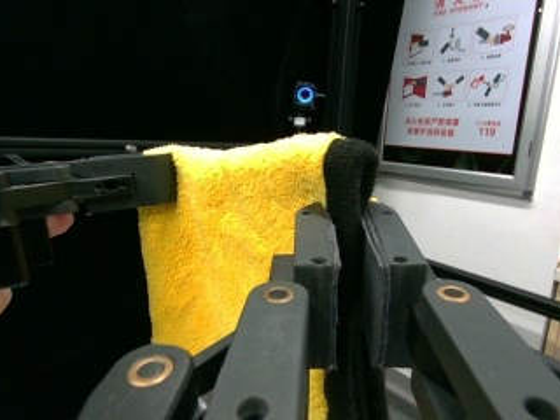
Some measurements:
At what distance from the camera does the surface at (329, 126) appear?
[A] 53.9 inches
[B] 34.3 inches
A
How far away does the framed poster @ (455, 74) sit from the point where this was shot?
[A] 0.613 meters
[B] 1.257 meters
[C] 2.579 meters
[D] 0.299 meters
B
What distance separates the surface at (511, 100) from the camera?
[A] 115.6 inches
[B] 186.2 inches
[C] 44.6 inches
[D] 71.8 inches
C
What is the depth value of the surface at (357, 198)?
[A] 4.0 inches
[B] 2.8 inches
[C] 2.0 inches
A
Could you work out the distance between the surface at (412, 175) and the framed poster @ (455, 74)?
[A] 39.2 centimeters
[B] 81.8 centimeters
A
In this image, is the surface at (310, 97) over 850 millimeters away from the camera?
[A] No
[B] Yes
B
